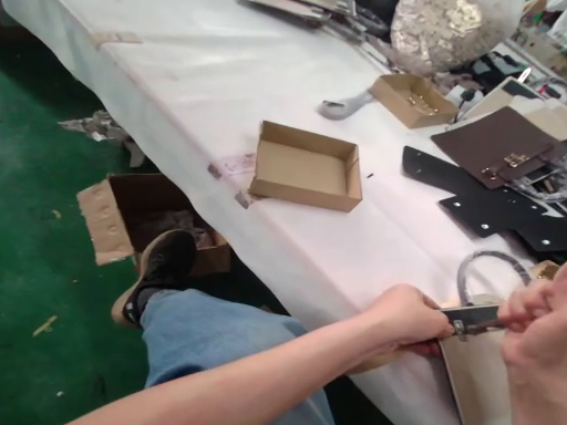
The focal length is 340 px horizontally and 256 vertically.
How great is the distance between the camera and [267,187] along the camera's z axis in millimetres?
470

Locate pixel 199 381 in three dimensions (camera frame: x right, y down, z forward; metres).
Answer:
(-0.053, 0.141, 0.204)

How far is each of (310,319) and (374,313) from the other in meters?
0.21

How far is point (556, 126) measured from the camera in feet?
2.32

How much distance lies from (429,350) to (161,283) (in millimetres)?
571

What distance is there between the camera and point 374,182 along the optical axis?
574 mm

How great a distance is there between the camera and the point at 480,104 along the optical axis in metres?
0.78

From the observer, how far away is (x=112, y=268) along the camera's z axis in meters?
1.09

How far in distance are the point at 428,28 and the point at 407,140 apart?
424mm

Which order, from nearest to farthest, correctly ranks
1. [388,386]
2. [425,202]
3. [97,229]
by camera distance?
[388,386]
[425,202]
[97,229]

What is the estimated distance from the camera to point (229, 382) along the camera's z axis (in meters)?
0.20

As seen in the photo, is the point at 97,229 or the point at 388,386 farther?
the point at 97,229

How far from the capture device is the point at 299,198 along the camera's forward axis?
48.5cm

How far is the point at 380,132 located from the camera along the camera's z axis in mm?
683

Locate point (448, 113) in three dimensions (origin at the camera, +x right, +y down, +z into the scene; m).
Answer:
(0.378, -0.291, 0.797)

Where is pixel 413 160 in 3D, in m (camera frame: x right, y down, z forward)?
(0.245, -0.124, 0.644)

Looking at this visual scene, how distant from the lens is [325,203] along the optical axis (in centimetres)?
49.3

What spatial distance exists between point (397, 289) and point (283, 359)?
17.5cm

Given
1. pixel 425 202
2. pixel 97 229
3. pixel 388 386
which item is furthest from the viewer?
pixel 97 229

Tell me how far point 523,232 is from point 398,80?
50.9 centimetres

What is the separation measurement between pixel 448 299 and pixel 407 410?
19.7 centimetres

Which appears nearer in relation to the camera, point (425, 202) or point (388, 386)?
point (388, 386)
